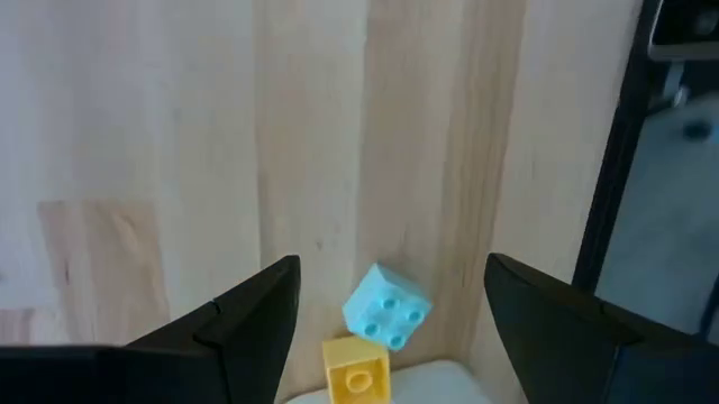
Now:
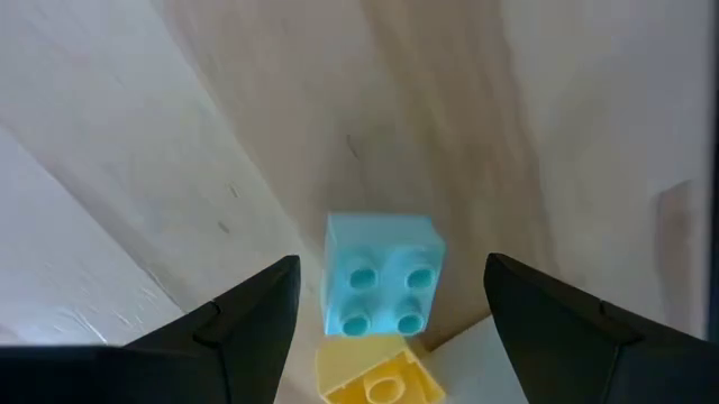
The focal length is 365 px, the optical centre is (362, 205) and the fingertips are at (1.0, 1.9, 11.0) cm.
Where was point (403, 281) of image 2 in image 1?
[406, 315]
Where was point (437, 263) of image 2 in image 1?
[430, 310]
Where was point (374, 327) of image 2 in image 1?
[380, 334]
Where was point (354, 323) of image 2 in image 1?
[371, 327]
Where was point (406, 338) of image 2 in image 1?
[389, 350]
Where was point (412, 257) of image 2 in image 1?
[419, 302]
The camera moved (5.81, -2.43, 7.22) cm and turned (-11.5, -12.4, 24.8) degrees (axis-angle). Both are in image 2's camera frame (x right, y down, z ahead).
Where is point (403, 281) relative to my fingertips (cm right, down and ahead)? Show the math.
In image 1: (406, 315)
Lens distortion: small
With the camera's turn undone = (406, 315) rotated by (11.5, 12.4, -24.8) degrees = (513, 199)
Disparity in x = 513 − 403 = 110 px
Pixels from centre = 513 − 362 = 151 px
Depth = (focal length × move right − pixels from centre × move ahead) / disparity = (365 × 5.81 − 151 × 7.22) / 110 = (2120.65 − 1090.22) / 110 = 1030.43 / 110 = 9.4 cm
Right of the camera = (x − centre x) × depth / focal length = (403 − 362) × 9.4 / 365 = 1.1 cm
Down from the camera = (y − centre y) × depth / focal length = (281 − 205) × 9.4 / 365 = 2.0 cm
From the fingertips = (right, down, depth) − fingertips = (1.1, 2.0, 9.4) − (1.0, 1.9, 11.0) = (0.1, 0.1, -1.6) cm
Would closing now pinch that exact spot? yes
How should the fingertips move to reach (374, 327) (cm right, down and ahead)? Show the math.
In image 1: (380, 334)
Lens distortion: small
With the camera's turn undone = (380, 334) rotated by (11.5, 12.4, -24.8) degrees = (494, 226)
Disparity in x = 494 − 374 = 120 px
Pixels from centre = 494 − 362 = 132 px
Depth = (focal length × move right − pixels from centre × move ahead) / disparity = (365 × 5.81 − 132 × 7.22) / 120 = (2120.65 − 953.04) / 120 = 1167.61 / 120 = 9.7 cm
Right of the camera = (x − centre x) × depth / focal length = (374 − 362) × 9.7 / 365 = 0.3 cm
Down from the camera = (y − centre y) × depth / focal length = (327 − 205) × 9.7 / 365 = 3.2 cm
From the fingertips = (right, down, depth) − fingertips = (0.3, 3.2, 9.7) − (1.0, 1.9, 11.0) = (-0.7, 1.3, -1.3) cm
Would closing now pinch that exact spot? yes
